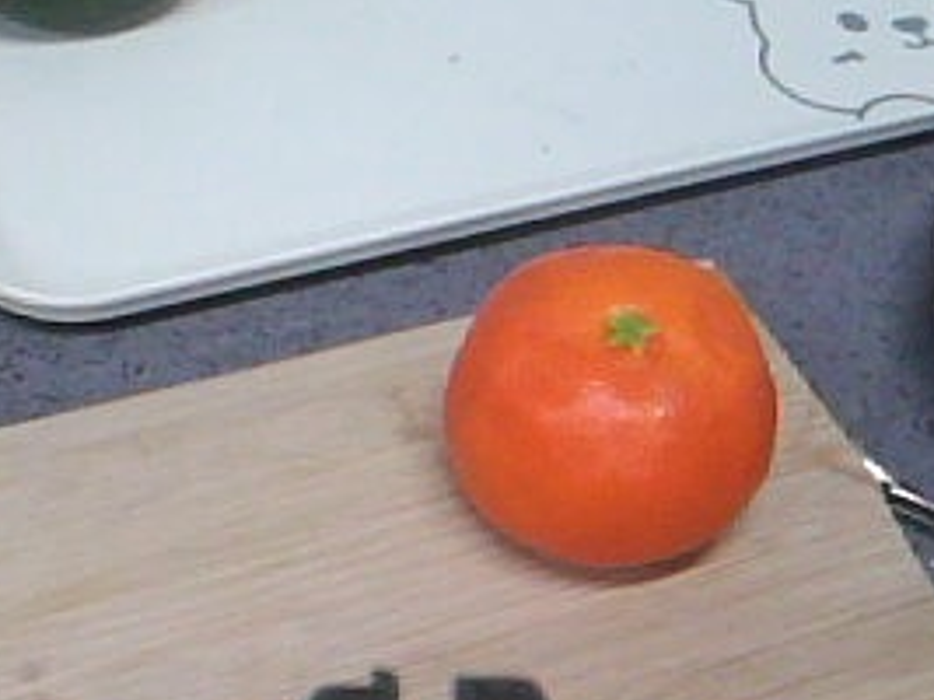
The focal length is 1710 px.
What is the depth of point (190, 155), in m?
0.48
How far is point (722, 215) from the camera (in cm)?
47.8
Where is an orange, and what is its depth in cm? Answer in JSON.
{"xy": [610, 400], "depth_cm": 34.6}
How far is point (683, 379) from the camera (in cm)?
34.8
